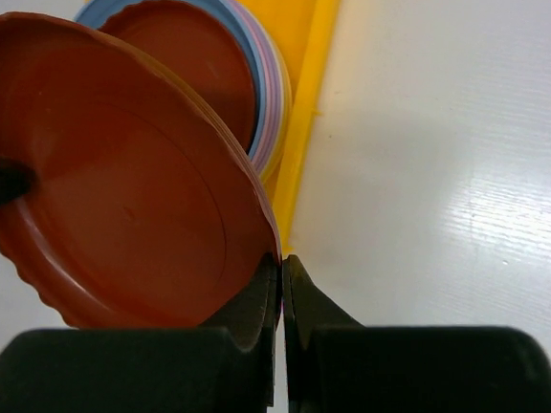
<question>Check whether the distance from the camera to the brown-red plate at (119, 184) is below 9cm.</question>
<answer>No.</answer>
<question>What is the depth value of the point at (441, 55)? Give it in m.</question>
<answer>That's 0.298m.</answer>
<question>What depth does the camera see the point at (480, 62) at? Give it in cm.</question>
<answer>Maybe 28.6cm.</answer>
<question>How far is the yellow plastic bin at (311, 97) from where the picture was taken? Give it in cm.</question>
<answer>Maybe 28.2cm.</answer>
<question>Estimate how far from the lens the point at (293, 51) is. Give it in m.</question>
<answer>Its depth is about 0.343m.</answer>
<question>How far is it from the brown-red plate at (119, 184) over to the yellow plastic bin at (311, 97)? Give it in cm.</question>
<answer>The distance is about 16.3cm.</answer>
